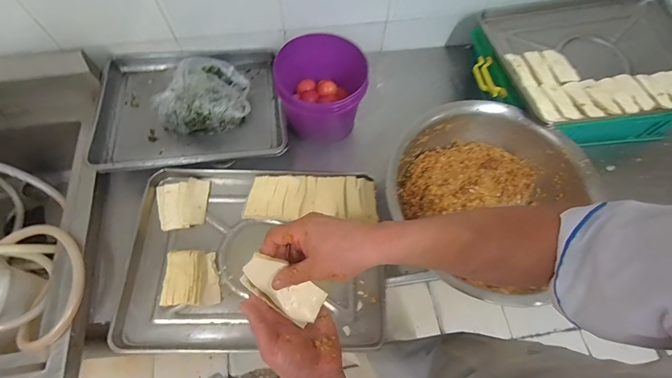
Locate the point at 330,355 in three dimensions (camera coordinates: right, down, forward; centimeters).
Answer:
(-0.7, 20.9, 40.9)

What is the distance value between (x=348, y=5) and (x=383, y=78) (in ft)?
0.874

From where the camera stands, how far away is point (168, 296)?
683 millimetres

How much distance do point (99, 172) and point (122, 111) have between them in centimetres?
20.0

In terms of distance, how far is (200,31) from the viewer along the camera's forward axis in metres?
0.924

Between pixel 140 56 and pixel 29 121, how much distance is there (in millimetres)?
371

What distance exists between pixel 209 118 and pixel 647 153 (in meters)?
1.222

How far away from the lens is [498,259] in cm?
37.7

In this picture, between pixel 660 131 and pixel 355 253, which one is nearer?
pixel 355 253

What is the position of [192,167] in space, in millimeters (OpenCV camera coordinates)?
(-363, -55, 824)

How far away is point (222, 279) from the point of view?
75.0 centimetres

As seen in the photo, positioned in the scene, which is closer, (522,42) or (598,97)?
(598,97)

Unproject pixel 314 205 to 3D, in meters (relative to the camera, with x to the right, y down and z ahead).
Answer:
(-0.053, 0.041, 0.800)

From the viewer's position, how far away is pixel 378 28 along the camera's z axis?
100.6 centimetres

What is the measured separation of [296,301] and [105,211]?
2.103 feet

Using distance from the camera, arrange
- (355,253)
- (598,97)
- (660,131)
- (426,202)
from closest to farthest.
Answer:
(355,253), (426,202), (598,97), (660,131)

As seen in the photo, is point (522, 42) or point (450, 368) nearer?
point (450, 368)

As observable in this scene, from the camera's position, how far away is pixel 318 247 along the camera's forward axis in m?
0.379

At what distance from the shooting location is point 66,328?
0.658 m

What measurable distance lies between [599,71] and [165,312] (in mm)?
1380

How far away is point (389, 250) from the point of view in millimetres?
377

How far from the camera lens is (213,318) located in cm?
71.6

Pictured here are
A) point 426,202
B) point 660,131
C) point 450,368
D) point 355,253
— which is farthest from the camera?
point 660,131
